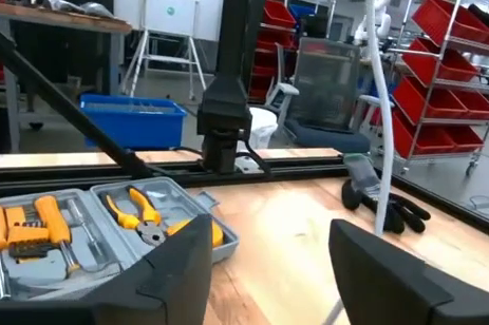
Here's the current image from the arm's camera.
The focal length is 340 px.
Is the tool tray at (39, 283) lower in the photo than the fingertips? yes
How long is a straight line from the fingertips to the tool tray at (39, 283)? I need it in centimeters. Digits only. 27.7
